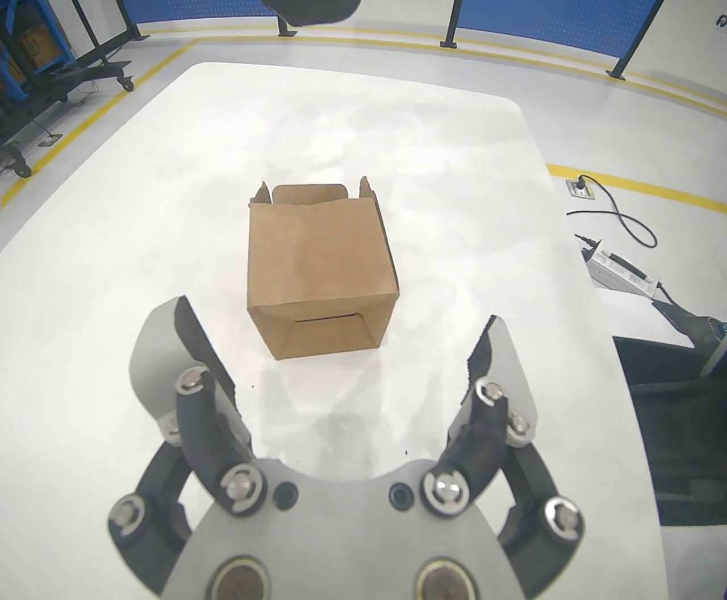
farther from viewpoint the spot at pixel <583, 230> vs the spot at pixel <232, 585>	spot at pixel <583, 230>
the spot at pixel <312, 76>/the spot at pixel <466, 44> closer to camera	spot at pixel <312, 76>
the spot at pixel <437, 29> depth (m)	2.10
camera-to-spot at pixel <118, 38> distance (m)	2.21
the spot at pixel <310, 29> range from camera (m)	2.26
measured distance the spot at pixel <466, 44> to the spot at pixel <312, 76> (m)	2.71
